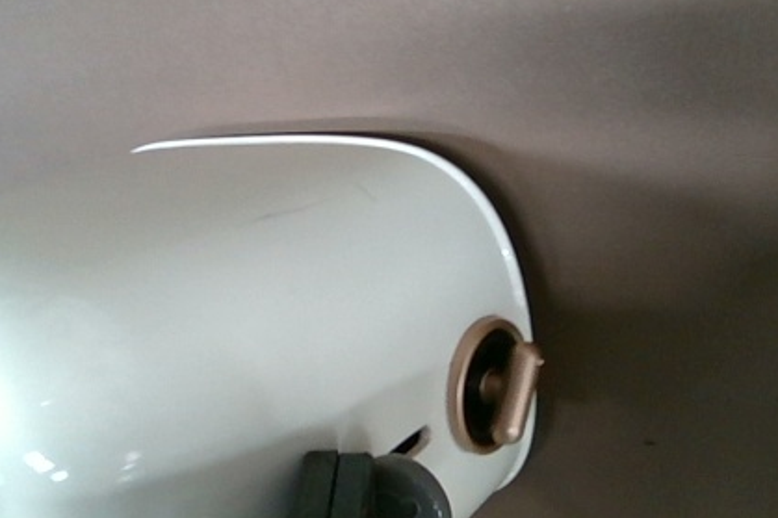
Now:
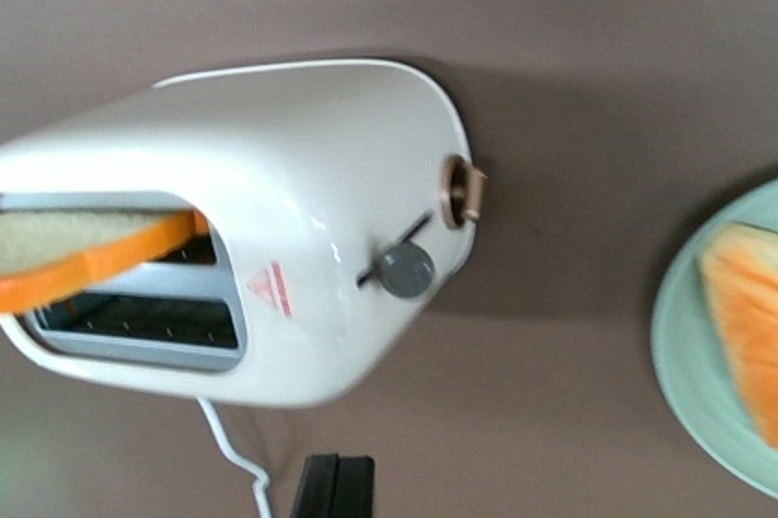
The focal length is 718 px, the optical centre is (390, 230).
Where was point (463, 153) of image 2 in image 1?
[514, 311]
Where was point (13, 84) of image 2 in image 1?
[20, 138]
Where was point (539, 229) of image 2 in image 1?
[652, 442]
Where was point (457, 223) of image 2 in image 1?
[480, 445]
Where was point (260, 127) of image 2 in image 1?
[51, 277]
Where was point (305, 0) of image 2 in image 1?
[305, 42]
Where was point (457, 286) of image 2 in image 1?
[517, 498]
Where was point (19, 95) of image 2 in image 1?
[26, 152]
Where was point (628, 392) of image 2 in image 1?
out of view
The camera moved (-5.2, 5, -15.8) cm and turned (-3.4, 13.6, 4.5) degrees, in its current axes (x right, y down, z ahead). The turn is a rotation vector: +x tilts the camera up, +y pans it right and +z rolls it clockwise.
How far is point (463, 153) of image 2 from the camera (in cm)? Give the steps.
In image 1: (514, 311)
Lens distortion: small
Corrected for the turn = (514, 311) rotated by (3.4, -13.6, -4.5) degrees = (346, 264)
Shift in x = 346 - 463 = -117 px
Pixels from centre = 346 - 390 = -44 px
Depth = (focal length * move right - pixels from centre * move ahead) / shift = (718 * (-5.2) - (-44) * (-15.8)) / (-117) = (-3733.6 - 695.2) / (-117) = -4428.8 / (-117) = 37.9 cm
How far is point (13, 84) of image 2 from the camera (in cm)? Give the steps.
In image 1: (20, 138)
Lens distortion: small
Corrected for the turn = (20, 138) rotated by (3.4, -13.6, -4.5) degrees = (-246, 116)
Shift in x = -246 - 13 = -259 px
Pixels from centre = -246 - 390 = -636 px
Depth = (focal length * move right - pixels from centre * move ahead) / shift = (718 * (-5.2) - (-636) * (-15.8)) / (-259) = (-3733.6 - 10048.8) / (-259) = -13782.4 / (-259) = 53.2 cm
